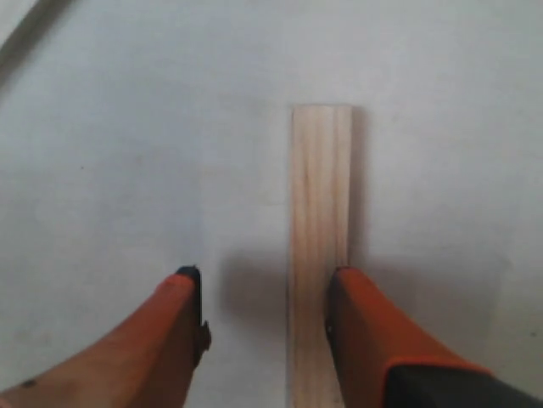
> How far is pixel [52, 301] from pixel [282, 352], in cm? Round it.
About 8 centimetres.
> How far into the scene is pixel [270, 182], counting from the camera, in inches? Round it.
About 5 inches.
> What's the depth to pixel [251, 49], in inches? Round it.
About 5 inches.
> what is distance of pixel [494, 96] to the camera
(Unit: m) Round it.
About 0.12 metres.
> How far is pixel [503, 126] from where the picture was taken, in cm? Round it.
About 12 centimetres.
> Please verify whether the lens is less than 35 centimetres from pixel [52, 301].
Yep.
